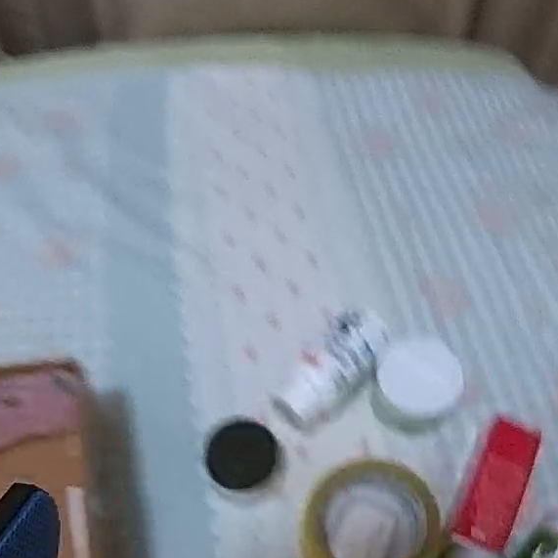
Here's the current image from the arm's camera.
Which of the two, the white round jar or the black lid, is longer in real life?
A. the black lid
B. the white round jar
B
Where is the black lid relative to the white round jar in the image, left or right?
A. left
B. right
A
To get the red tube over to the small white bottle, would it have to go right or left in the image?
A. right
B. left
B
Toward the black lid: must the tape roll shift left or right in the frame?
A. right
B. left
B
